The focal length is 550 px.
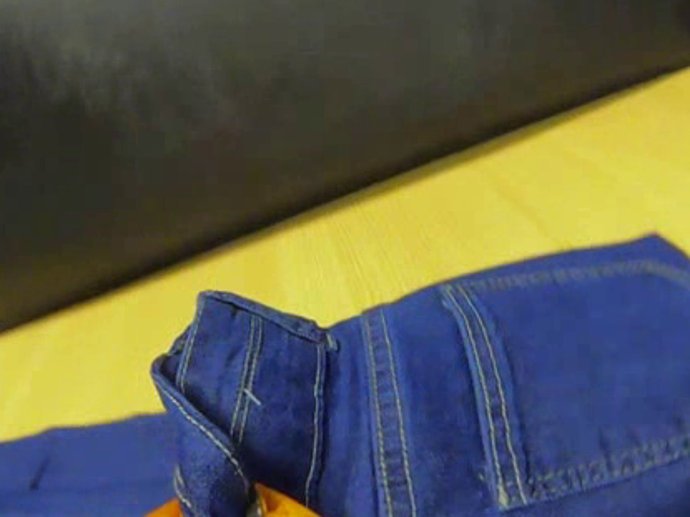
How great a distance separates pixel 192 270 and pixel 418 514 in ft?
1.253

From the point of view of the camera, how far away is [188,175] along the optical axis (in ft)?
1.417

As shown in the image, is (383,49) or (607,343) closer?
(607,343)

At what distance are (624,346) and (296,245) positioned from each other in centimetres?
31.6

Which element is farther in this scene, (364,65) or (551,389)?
(364,65)

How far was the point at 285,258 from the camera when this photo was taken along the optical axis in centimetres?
44.0

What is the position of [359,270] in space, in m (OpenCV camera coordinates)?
(0.011, 0.010, 0.388)

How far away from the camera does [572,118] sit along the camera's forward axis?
1.574 feet

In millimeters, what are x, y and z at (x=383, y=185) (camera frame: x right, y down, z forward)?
(37, -76, 491)

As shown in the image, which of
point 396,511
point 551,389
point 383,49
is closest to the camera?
point 396,511

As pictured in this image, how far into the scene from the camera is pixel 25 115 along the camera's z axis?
1.209ft

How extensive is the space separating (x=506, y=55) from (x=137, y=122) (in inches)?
13.01

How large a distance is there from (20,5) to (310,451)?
418 mm

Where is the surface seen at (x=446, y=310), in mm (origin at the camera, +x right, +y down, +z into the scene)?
(43, 24, 217)

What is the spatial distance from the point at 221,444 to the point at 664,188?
0.365 m

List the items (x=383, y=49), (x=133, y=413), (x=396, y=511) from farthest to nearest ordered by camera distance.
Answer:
(x=383, y=49) > (x=133, y=413) > (x=396, y=511)

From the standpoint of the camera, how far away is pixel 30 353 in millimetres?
434

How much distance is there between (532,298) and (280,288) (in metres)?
0.228

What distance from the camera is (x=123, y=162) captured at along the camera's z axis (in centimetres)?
41.2

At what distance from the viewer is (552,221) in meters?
0.358

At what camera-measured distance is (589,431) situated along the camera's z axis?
15.0 centimetres

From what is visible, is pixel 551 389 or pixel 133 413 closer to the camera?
pixel 551 389

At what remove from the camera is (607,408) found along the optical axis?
15.7 centimetres
